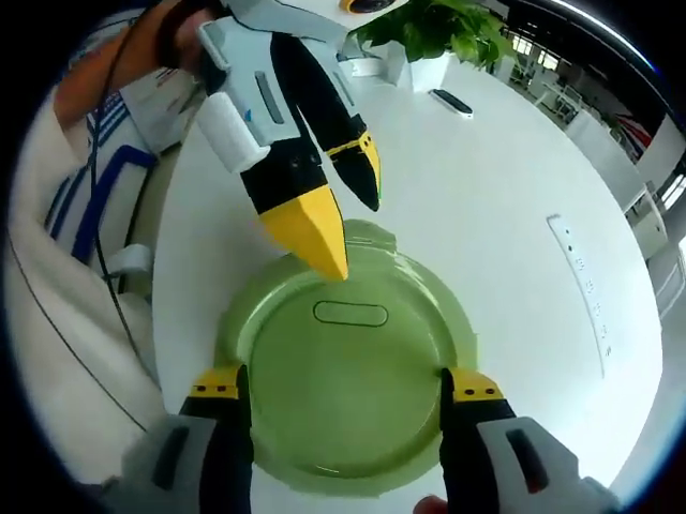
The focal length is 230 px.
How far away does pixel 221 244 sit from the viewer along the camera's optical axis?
0.758ft

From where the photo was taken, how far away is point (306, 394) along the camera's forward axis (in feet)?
0.368

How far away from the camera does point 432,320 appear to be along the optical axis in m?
0.129

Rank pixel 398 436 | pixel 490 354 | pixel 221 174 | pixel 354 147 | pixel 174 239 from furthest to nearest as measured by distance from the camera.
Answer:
pixel 221 174, pixel 174 239, pixel 490 354, pixel 354 147, pixel 398 436

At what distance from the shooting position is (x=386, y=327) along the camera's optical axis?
13.0cm

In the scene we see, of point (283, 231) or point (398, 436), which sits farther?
point (398, 436)

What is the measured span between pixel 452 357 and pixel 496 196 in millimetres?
263

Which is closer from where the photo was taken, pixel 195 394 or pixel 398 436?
pixel 195 394

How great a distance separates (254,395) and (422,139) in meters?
0.388

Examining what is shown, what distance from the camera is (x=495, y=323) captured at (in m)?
0.199

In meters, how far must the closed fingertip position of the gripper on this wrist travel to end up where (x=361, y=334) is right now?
0.016

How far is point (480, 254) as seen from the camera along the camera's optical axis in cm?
23.2

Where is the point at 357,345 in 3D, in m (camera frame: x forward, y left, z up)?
(0.126, -0.002, -0.046)

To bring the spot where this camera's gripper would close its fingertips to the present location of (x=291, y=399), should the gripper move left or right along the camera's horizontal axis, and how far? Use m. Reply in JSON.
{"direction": "left", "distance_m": 0.047}

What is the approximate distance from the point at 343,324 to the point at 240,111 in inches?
4.62

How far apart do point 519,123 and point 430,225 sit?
1.705ft

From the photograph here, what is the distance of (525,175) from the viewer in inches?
11.87

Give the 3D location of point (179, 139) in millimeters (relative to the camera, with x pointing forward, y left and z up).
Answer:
(1456, 1679, 1212)

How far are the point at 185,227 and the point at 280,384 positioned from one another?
9.96 inches

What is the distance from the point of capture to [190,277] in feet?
0.699

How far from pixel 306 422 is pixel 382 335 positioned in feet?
0.227

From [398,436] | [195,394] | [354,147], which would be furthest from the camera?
[354,147]

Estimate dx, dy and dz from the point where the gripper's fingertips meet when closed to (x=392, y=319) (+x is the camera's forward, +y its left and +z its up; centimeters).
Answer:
(0.4, -1.2, 2.3)

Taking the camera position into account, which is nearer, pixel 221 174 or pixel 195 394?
pixel 195 394

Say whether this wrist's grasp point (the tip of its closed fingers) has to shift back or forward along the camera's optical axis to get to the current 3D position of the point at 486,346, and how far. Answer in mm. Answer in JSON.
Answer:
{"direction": "forward", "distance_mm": 62}

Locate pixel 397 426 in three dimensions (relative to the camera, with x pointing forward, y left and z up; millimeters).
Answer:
(105, -25, -93)

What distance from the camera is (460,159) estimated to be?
0.301 meters
